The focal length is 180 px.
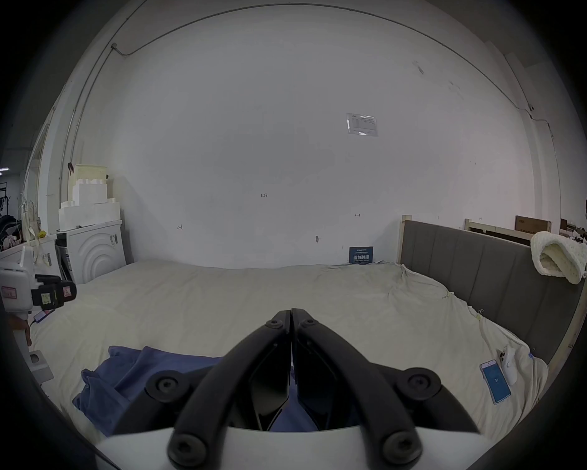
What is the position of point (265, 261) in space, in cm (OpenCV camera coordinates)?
(-19.0, 17.5, 116.8)

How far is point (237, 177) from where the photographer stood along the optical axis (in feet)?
3.553

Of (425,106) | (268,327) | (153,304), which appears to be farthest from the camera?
(425,106)

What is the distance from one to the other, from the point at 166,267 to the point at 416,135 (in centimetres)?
208.3

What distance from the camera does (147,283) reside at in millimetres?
743

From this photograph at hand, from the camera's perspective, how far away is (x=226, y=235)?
114.3cm

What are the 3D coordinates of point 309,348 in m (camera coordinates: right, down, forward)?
(0.007, 0.053, 0.073)

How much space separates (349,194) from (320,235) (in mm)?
329

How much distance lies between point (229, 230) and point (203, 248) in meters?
0.251

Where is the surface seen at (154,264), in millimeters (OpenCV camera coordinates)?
(-1012, 217, 1031)

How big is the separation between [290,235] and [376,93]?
1.265m

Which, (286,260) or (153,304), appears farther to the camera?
(286,260)

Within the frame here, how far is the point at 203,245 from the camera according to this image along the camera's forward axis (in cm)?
115.5

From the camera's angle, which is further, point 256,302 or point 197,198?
point 197,198

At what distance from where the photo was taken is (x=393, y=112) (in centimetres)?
98.5

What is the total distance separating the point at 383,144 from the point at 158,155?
169.2 centimetres

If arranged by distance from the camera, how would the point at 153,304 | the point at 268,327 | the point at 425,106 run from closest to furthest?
the point at 268,327
the point at 153,304
the point at 425,106

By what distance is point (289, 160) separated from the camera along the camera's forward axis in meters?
1.066

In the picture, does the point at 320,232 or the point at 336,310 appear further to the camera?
the point at 320,232

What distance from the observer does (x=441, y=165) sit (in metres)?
1.044

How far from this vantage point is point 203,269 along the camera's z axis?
3.519 ft

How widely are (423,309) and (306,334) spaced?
70.5cm

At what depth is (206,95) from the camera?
0.963 meters
